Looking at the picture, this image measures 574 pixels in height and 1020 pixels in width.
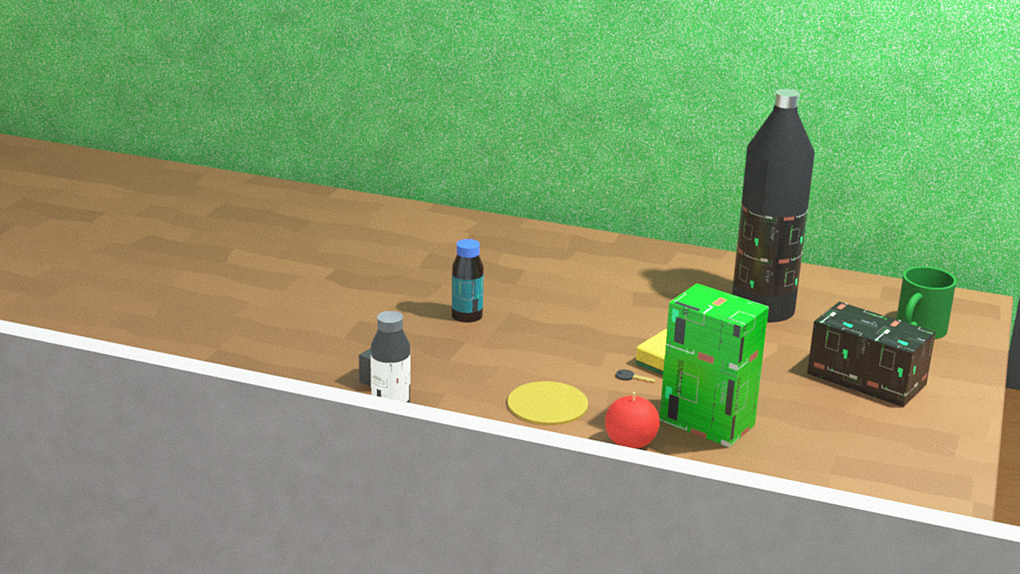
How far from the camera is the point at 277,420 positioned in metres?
1.33

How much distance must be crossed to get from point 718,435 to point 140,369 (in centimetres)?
69.2

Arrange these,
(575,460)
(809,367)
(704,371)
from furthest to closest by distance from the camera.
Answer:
(809,367) > (704,371) > (575,460)

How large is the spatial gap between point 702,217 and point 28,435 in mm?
1139

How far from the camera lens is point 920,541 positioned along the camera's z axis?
1166 mm

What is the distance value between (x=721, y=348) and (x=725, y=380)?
40 millimetres

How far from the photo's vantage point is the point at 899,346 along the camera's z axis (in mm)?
1791

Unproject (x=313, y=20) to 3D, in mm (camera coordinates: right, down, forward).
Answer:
(-309, -420, 2329)

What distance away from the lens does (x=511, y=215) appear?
7.736 feet

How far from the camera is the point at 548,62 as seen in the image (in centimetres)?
222.9

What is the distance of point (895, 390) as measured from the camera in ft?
5.93

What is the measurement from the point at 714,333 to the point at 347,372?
0.47 metres

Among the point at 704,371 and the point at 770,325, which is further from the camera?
the point at 770,325

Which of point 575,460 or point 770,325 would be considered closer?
point 575,460

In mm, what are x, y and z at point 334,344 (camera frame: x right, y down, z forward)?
(-227, 74, 1919)

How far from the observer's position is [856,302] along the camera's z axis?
206.5cm

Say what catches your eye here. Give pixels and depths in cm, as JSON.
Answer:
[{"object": "bottle", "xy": [390, 359], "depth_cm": 172.8}, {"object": "mug", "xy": [927, 299], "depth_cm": 194.6}]

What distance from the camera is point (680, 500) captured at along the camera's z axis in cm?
122.3
